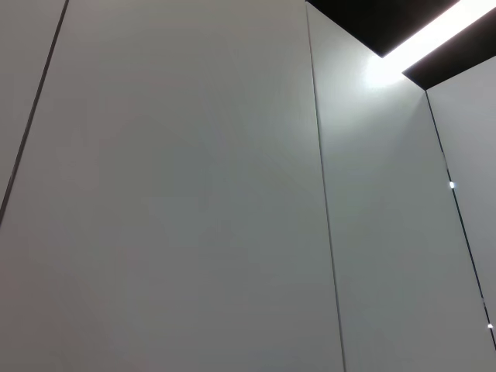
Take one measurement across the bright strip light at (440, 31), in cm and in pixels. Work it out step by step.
Real size ~ 12.6 cm
Edge pixels: (433, 21), (447, 41)
Size in the image = sqrt((447 - 433)**2 + (41 - 21)**2) = 24 px
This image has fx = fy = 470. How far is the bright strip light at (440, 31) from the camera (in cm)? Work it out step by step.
Depth = focal length * real size / size in the image = 470 * 12.6 / 24 = 246.8 cm
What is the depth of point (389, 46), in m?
3.11
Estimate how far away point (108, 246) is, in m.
0.41
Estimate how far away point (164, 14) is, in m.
0.60
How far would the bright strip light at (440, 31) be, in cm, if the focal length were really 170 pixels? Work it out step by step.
Depth = focal length * real size / size in the image = 170 * 12.6 / 24 = 89.2 cm
